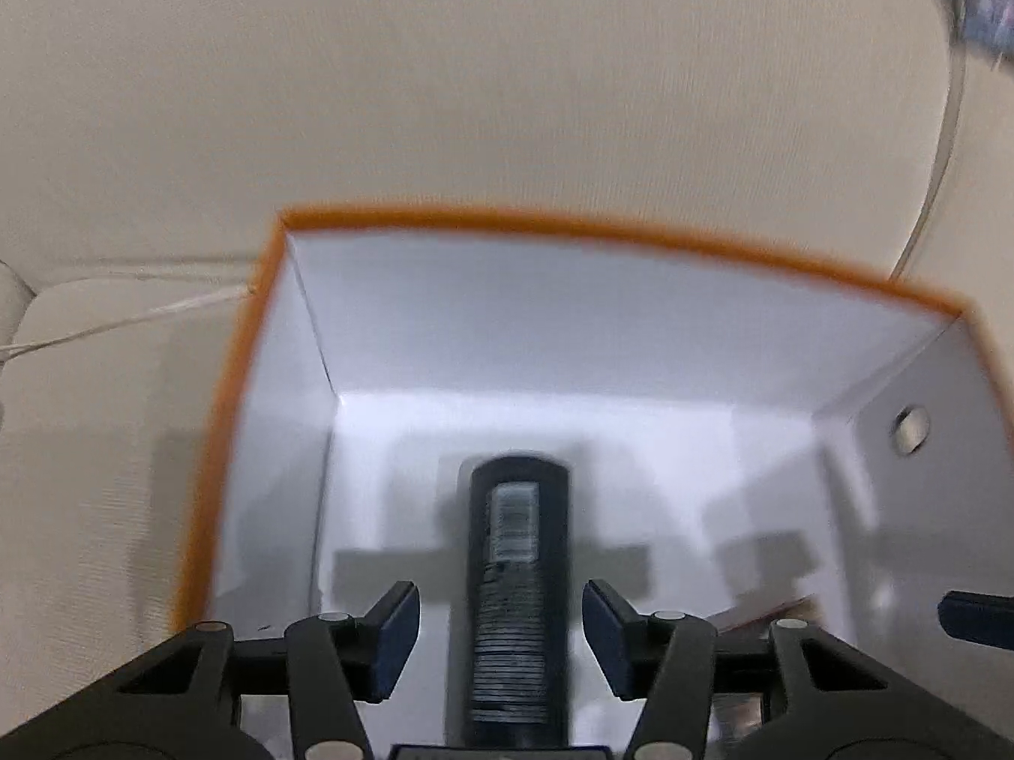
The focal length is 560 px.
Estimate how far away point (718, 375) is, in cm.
25.1
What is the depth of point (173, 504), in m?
0.240
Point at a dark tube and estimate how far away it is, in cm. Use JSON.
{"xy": [518, 603], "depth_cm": 20.2}
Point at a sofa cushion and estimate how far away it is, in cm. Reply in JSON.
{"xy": [422, 94], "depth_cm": 28.4}
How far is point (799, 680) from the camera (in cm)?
7.1
